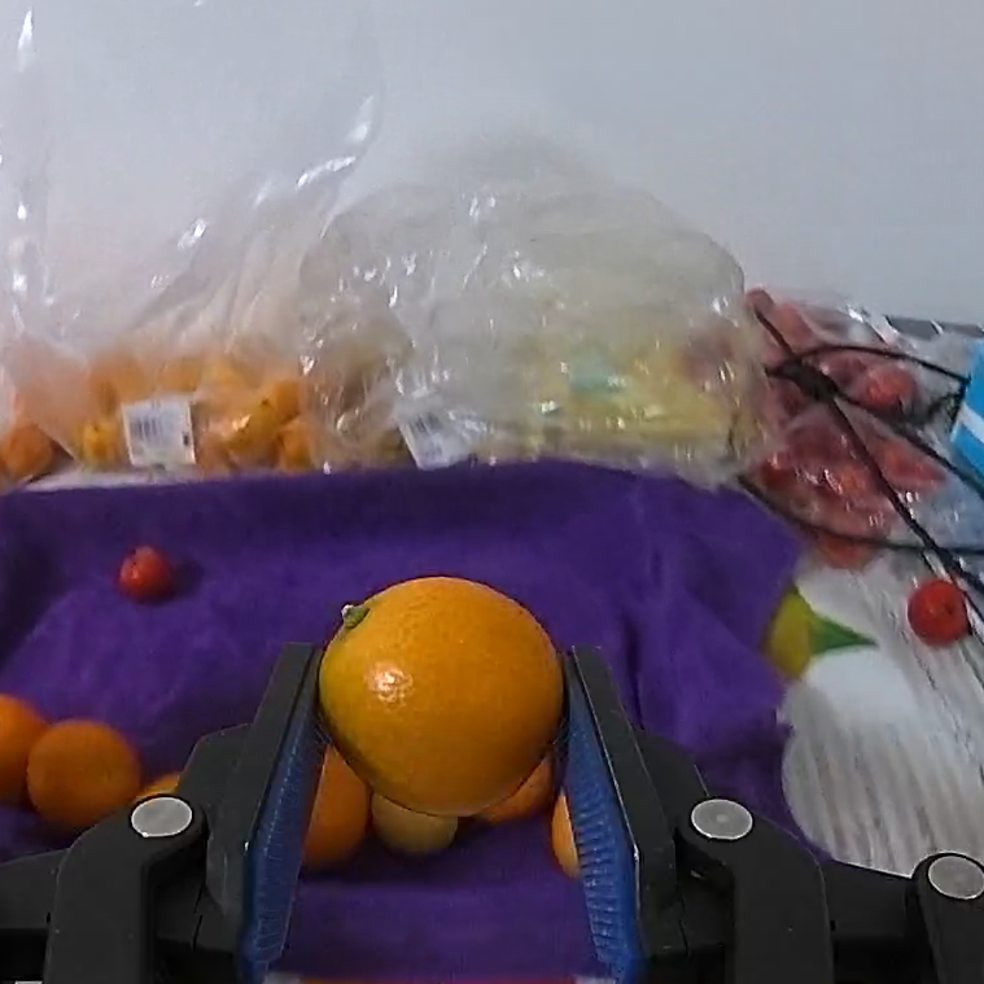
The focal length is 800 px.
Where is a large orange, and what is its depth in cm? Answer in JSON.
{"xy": [440, 692], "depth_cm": 9.9}
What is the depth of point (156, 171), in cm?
29.9
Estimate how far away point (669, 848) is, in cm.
7.2
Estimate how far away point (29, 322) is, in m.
0.252
